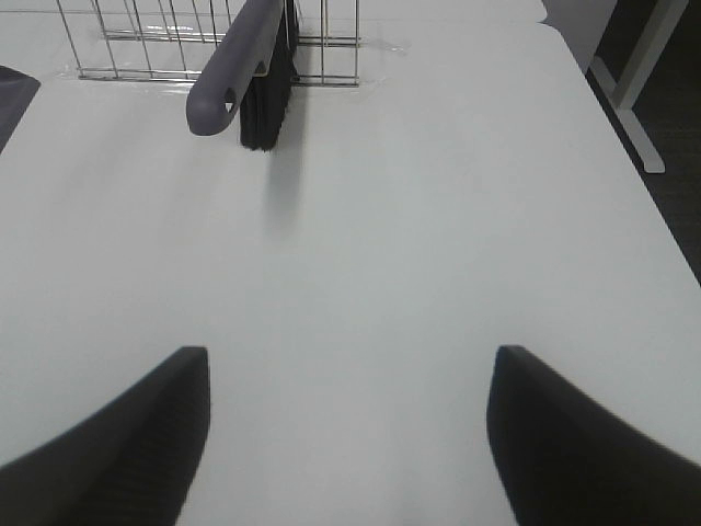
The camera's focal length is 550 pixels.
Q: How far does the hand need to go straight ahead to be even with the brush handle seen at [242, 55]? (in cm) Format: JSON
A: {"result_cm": 29.5}
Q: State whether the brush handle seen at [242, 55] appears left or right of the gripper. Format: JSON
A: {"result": "left"}
